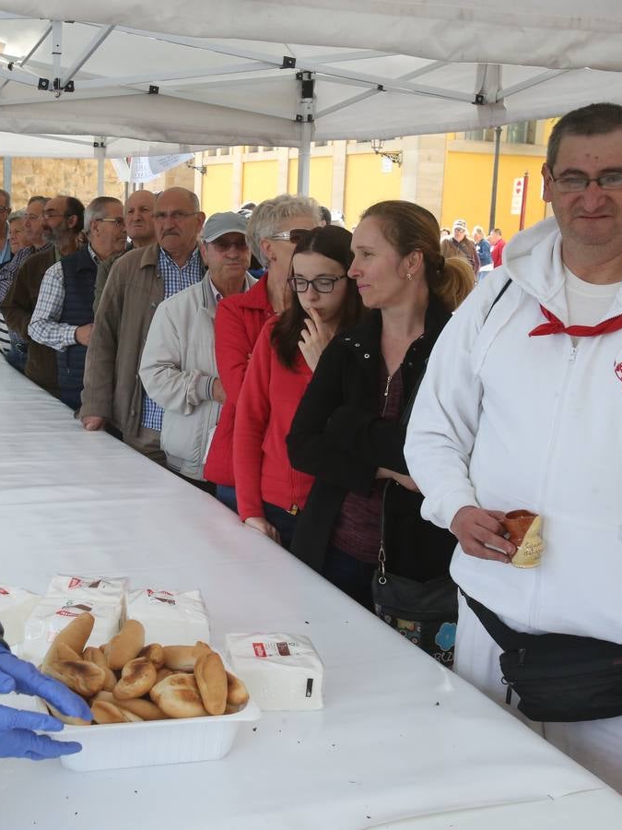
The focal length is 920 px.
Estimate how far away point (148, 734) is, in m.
1.28
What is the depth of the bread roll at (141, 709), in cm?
128.2
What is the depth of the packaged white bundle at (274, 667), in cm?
145.6
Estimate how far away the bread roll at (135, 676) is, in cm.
131.2
